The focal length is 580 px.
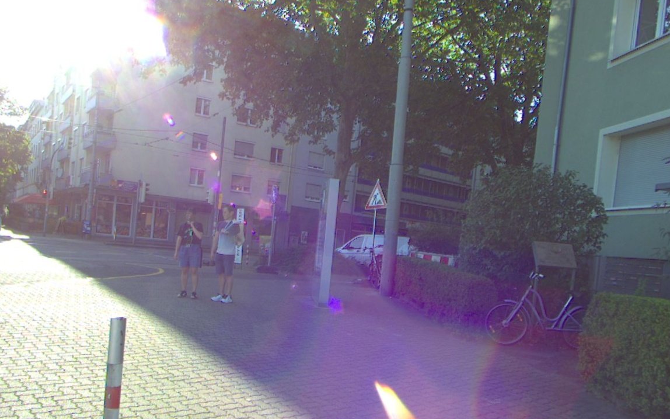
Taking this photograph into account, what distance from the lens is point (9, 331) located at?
6.22m

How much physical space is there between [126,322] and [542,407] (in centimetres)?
517

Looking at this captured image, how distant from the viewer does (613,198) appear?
1241 cm

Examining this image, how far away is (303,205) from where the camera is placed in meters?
51.9

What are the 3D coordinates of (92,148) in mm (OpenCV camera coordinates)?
(-18043, -4385, 41758)

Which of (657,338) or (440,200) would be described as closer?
(657,338)

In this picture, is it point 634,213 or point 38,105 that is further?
point 38,105

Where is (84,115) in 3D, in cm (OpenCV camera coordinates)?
(-2017, -726, 4543)

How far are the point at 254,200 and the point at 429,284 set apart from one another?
38797mm

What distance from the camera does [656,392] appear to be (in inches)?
196

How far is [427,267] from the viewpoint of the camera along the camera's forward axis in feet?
37.1

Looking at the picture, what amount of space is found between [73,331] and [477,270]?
6918 millimetres

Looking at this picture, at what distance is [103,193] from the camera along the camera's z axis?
41171 millimetres

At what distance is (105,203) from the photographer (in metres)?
41.8

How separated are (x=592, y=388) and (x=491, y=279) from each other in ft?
12.1

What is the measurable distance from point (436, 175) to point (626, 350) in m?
60.3

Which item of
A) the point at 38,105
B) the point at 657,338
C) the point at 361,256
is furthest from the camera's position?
the point at 38,105

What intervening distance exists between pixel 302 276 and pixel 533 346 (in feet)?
38.7

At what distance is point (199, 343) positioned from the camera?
6.77m

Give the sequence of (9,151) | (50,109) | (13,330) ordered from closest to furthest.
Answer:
1. (13,330)
2. (9,151)
3. (50,109)

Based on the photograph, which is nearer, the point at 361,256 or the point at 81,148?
the point at 361,256

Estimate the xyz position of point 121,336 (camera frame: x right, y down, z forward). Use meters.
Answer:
(-2.60, 1.48, 6.70)

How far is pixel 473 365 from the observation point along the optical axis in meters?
7.16
